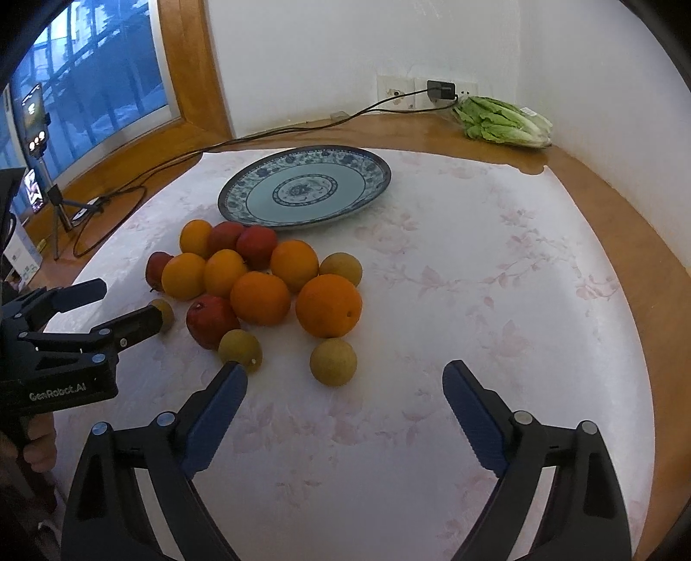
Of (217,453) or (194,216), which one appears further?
(194,216)

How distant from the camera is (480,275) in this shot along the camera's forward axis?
0.171m

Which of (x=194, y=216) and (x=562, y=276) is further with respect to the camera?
(x=194, y=216)

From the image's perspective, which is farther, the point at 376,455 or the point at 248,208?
the point at 248,208

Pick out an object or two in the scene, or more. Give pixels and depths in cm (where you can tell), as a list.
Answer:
- tripod [55,195]
- empty blue patterned plate [371,190]
- tablecloth [496,302]: 15.6 cm

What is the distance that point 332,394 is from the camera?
130 mm

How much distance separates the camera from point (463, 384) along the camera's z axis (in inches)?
3.36

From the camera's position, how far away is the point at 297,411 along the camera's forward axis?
12.5 cm

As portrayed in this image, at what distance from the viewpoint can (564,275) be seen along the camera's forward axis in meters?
0.160

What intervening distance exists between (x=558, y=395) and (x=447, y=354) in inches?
3.07

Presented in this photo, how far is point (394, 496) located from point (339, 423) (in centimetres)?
4.6

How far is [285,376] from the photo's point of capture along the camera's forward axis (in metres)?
0.138

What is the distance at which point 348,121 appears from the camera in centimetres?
46.7

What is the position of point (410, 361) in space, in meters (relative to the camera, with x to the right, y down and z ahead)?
(0.035, 0.039, 0.138)

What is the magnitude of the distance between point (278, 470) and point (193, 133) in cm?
60.8

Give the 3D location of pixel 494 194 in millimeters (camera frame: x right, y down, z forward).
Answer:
(160, -103, 239)

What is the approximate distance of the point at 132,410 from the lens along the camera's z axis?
0.395 feet

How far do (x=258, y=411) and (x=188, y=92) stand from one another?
0.589 metres
